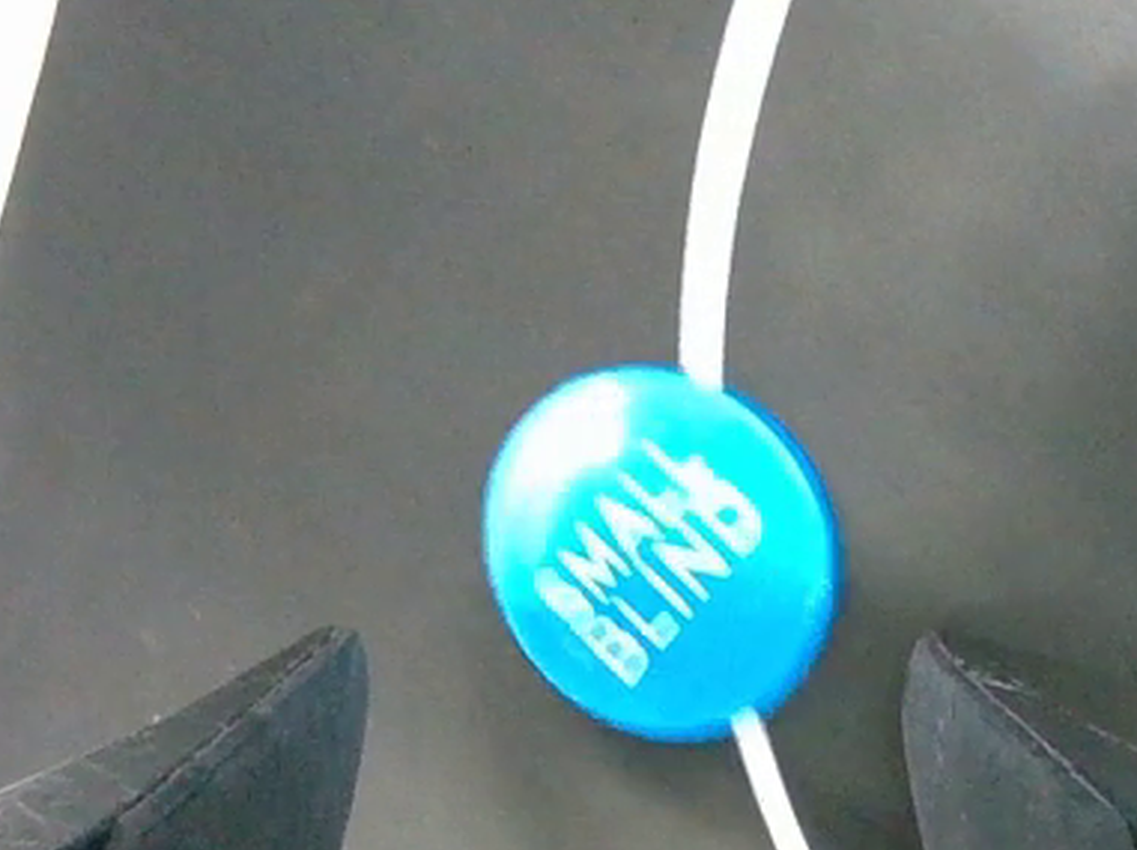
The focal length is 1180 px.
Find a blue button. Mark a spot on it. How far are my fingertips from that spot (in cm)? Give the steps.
Where the fingertips would meet: pixel (636, 660), depth ~ 14.9 cm
Blue button: pixel (661, 532), depth ~ 15.6 cm
Forward = object depth - fingertip depth = 15.6 - 14.9 = 0.7 cm
Right of the fingertips ~ 0.3 cm
Down from the fingertips ~ -1.6 cm
Total distance = sqrt(forward**2 + right**2 + down**2) = sqrt(0.7**2 + 0.3**2 + (-1.6)**2) = 1.8 cm
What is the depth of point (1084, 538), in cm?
13.9
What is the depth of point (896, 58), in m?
0.137
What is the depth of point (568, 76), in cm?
15.4
